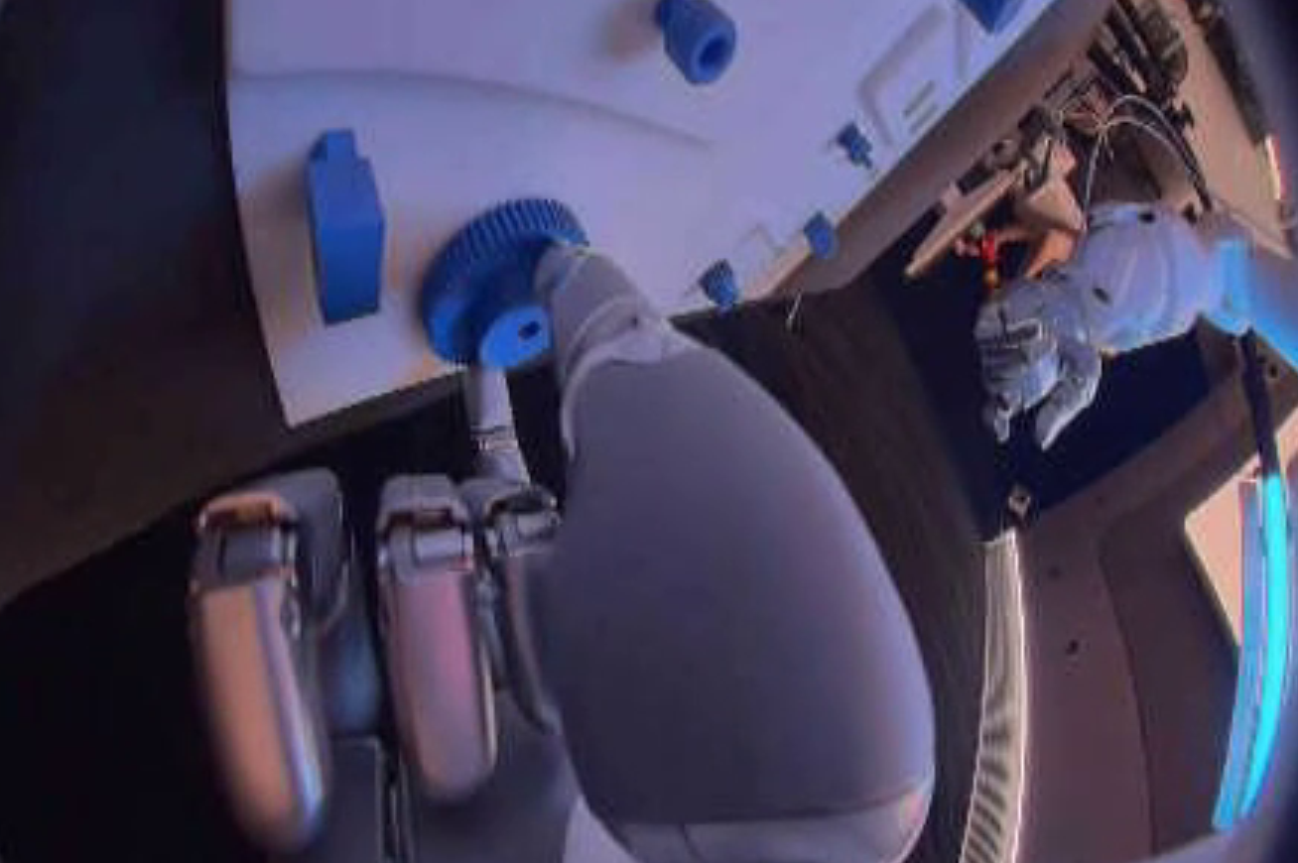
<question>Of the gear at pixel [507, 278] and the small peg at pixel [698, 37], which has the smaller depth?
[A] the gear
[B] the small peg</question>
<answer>[B]</answer>
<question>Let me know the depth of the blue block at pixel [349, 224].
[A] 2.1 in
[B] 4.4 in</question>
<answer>[A]</answer>
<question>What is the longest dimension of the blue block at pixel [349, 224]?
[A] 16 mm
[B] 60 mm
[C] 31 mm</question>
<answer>[C]</answer>
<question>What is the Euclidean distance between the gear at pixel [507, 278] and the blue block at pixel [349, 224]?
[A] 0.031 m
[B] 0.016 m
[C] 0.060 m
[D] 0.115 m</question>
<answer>[C]</answer>
